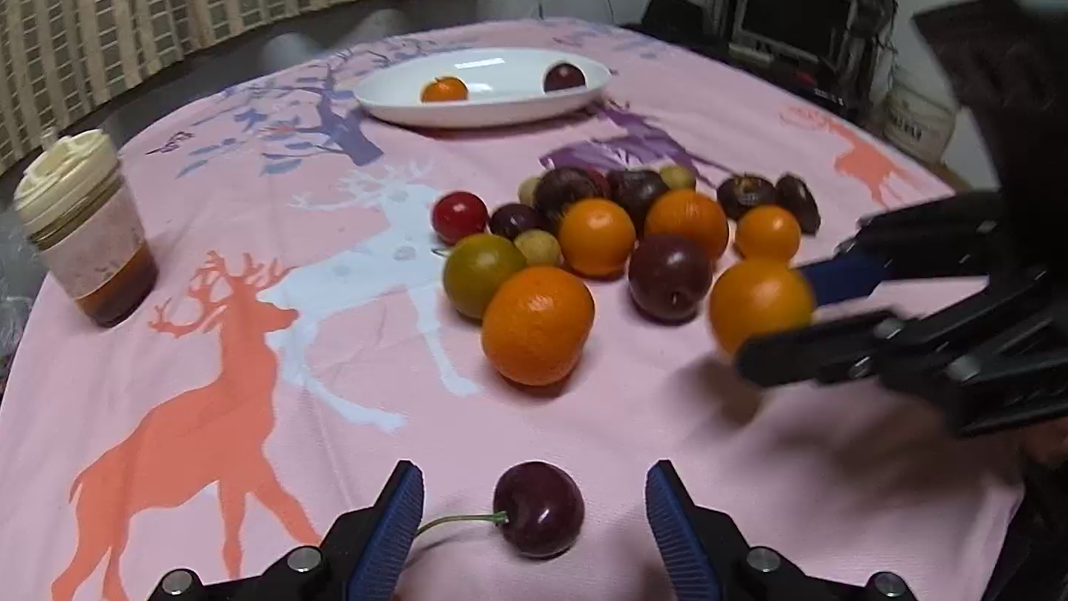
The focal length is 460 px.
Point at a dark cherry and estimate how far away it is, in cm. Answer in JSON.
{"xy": [540, 509], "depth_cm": 12.6}
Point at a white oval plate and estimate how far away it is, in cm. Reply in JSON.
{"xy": [391, 105], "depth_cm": 31.8}
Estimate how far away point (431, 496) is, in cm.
14.7
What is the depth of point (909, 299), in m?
0.216
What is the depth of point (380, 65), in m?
0.508
